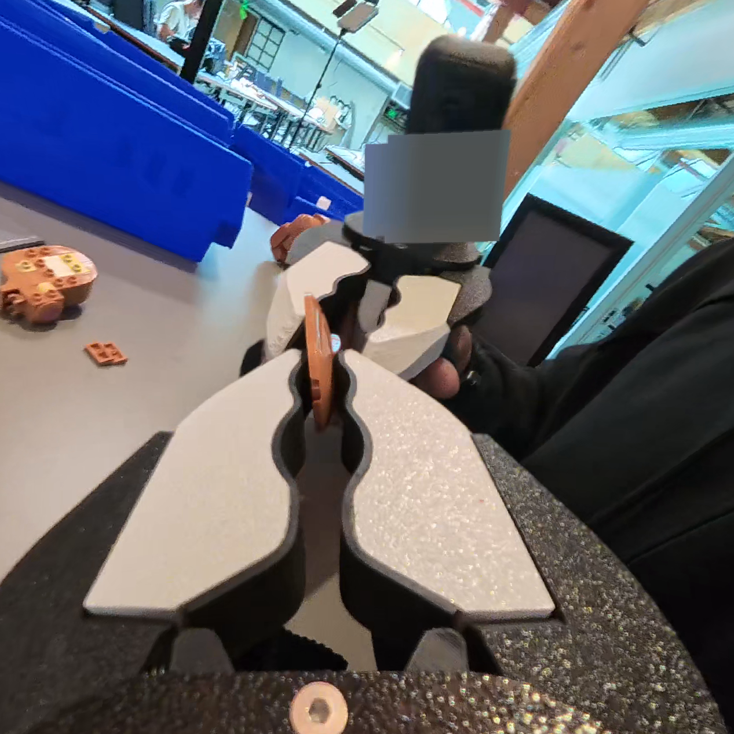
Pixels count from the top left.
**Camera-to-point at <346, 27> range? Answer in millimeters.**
3716

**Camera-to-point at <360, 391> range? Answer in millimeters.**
108

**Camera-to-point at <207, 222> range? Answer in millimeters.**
405

